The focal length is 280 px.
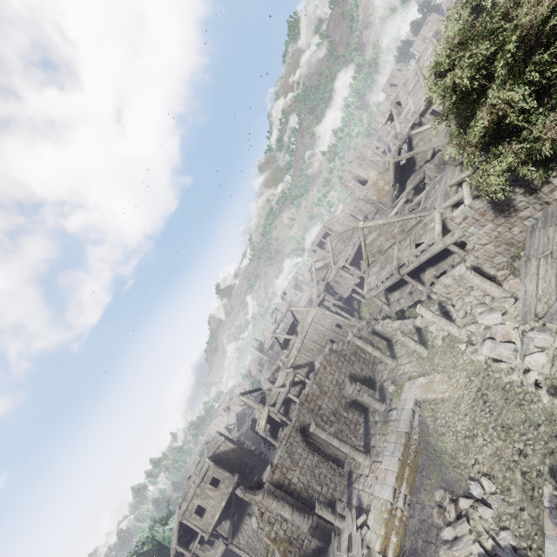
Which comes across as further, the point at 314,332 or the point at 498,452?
the point at 314,332

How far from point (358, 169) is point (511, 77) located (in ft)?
146

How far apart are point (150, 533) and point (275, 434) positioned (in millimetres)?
20241

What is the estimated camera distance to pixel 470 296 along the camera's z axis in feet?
49.7

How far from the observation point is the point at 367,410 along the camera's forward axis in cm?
2100

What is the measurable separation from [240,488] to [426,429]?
1196 cm

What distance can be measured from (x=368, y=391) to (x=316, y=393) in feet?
13.0

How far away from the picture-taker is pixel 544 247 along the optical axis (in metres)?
8.73

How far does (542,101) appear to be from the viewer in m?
9.59

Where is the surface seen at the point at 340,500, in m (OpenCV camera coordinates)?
(3.95, 14.12, 17.69)

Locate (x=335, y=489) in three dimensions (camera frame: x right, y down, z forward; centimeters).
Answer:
(376, 1391, 1836)

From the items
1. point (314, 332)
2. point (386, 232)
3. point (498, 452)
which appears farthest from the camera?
point (314, 332)

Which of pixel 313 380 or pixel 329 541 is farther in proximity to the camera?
pixel 313 380

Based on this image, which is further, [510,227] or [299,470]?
[299,470]

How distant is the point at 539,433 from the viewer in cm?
910

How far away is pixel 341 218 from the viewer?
2527 inches

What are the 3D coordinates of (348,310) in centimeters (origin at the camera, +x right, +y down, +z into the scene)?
(1100, 499, 4372)

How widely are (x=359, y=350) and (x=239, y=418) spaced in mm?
67357

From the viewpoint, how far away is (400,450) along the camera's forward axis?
14758 mm

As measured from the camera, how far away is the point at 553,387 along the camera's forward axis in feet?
30.2

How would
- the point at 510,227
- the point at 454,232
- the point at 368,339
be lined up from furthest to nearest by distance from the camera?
the point at 368,339 → the point at 454,232 → the point at 510,227

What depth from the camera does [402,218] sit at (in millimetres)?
19656

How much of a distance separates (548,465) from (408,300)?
14.3m
